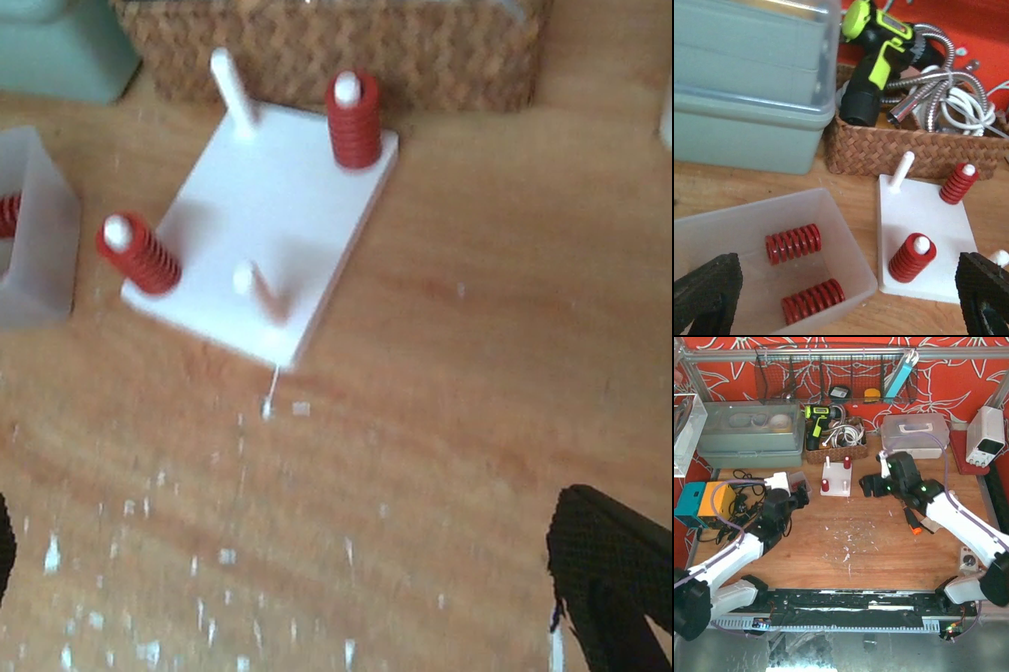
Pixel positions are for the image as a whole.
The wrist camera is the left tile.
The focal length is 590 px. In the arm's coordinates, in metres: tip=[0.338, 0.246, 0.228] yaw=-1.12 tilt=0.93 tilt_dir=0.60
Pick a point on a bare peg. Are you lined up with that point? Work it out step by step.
Bare peg: at (265, 290)
Going straight down, the gripper lands at: (374, 567)
Error right in the image ≈ -0.042 m
Error up in the image ≈ 0.127 m
Image right, in the arm's axes = (cos(yaw), sin(yaw)) = (cos(-1.12), sin(-1.12)) = (0.436, -0.900)
Image up, in the arm's axes = (-sin(yaw), cos(yaw)) = (0.900, 0.436)
Move = error right × image right + error up × image up = -0.042 × (0.436, -0.900) + 0.127 × (0.900, 0.436) = (0.096, 0.093) m
Goal = tip + move = (0.338, 0.246) + (0.096, 0.093) = (0.434, 0.339) m
Distance to move = √(0.096² + 0.093²) = 0.134 m
Lined up (within 0.02 m)? 0.134 ≥ 0.02, so no
